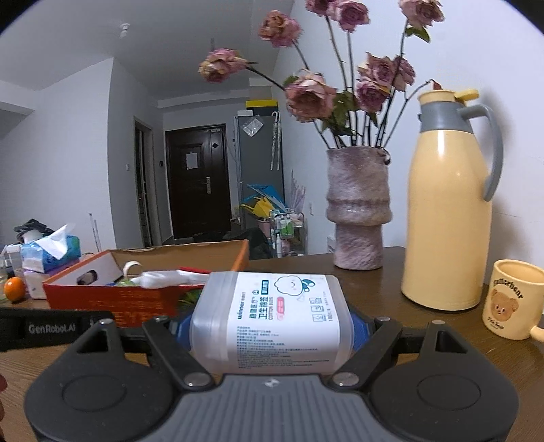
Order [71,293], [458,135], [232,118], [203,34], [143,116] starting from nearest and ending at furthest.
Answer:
1. [458,135]
2. [71,293]
3. [203,34]
4. [143,116]
5. [232,118]

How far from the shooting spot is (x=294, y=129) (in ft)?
7.10

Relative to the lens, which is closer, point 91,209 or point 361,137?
point 361,137

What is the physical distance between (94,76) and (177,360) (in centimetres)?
350.5

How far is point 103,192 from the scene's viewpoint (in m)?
2.31

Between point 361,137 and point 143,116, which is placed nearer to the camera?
point 361,137

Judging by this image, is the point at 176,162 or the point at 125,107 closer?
the point at 125,107

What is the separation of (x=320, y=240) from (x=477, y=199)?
1.50 metres

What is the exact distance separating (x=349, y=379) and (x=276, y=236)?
2024 mm

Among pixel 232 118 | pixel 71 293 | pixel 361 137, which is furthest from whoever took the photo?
pixel 232 118

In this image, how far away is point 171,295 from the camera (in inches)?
10.63

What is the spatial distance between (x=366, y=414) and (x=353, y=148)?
1.496ft

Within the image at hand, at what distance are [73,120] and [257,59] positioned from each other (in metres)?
2.44

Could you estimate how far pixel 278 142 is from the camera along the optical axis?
9.538 ft

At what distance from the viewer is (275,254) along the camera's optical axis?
2.06 meters

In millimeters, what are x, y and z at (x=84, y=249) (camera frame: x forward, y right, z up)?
(2374, -2218, -44)

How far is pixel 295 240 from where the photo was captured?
2.10 meters

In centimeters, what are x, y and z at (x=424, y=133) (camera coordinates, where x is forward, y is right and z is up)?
(29.1, 21.7, 16.0)

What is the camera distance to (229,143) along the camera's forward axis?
447.9 centimetres

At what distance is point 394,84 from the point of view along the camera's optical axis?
0.35m

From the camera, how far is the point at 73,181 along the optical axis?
219.1 centimetres

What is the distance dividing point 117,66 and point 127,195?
1.74 meters

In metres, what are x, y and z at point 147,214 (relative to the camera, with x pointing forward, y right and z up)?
(3.660, -1.993, 0.492)
